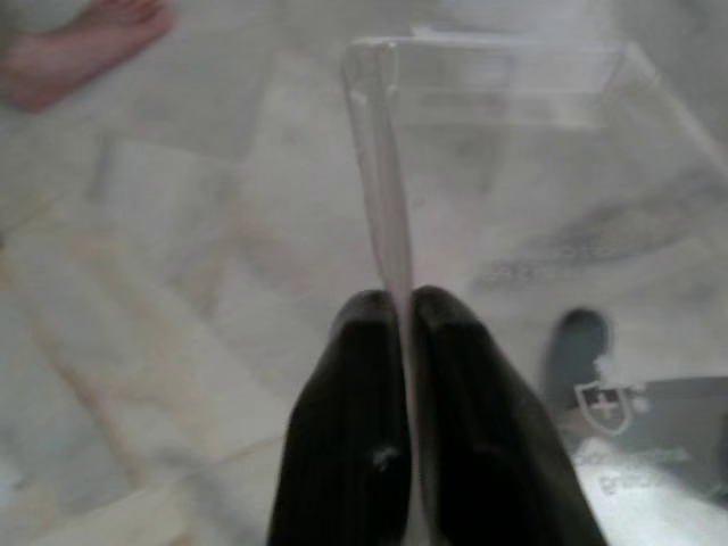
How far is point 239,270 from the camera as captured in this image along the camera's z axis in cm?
64.2

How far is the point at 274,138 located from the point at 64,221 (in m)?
0.452

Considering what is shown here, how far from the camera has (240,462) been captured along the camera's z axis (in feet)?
2.047

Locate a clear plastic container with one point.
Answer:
(501, 171)

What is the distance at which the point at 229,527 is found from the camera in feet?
2.044

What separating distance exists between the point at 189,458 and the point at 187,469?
1.5cm

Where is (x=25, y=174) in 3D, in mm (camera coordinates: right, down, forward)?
(-613, -168, 830)

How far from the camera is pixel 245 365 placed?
62.9 centimetres

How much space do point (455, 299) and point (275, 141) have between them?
1.951ft

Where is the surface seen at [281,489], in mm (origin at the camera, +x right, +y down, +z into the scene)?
(-11, 29, 60)

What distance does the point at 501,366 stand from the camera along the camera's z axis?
0.069 metres

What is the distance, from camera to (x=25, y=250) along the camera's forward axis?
0.814 metres

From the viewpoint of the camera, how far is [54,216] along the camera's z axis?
32.14 inches

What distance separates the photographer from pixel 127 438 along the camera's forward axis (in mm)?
636
